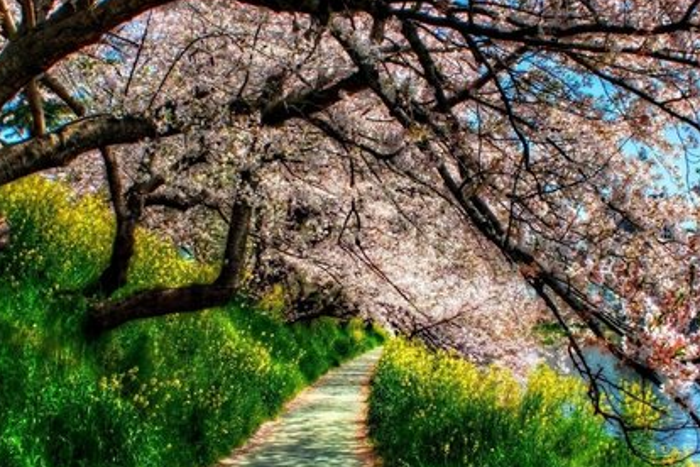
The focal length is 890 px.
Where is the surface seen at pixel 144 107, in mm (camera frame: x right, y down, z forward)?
(-2141, -1310, 9298)

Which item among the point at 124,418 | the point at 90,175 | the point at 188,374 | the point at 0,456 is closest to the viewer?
the point at 0,456

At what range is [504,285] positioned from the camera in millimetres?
14124

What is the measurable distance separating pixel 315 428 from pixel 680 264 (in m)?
9.37

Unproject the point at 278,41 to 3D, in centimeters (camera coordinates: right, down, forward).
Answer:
(-87, -233, 1089)

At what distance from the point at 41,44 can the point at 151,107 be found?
177 cm

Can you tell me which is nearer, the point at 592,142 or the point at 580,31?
the point at 580,31

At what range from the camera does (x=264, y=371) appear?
1554cm

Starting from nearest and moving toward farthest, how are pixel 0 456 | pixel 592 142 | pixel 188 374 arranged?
pixel 0 456 → pixel 592 142 → pixel 188 374

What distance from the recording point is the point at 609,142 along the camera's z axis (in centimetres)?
918

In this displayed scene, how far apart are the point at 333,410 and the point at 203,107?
349 inches

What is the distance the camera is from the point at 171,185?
12.5m

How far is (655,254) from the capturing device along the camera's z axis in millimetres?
6191

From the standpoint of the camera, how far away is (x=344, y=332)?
34.7 meters

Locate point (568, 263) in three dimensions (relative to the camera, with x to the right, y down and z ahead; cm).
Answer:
(151, 20, 610)

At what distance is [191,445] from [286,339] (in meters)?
11.1

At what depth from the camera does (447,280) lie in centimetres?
1697

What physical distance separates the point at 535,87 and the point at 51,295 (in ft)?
18.1

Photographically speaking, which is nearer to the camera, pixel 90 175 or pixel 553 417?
pixel 553 417

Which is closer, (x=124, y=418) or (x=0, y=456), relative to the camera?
(x=0, y=456)

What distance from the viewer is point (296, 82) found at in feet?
34.2

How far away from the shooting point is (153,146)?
35.4 ft

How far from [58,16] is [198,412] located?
5.41 meters
